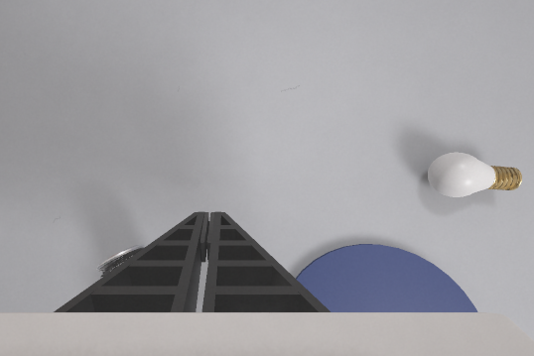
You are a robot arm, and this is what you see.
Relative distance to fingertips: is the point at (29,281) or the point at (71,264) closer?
the point at (71,264)
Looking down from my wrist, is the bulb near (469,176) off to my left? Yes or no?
no
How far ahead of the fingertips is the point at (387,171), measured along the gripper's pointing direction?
about 2.5 cm
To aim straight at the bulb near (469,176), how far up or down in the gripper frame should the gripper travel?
up by 2.5 cm
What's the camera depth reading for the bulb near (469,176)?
about 13.1 cm
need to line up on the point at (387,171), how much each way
right by 9.9 cm, up by 1.8 cm
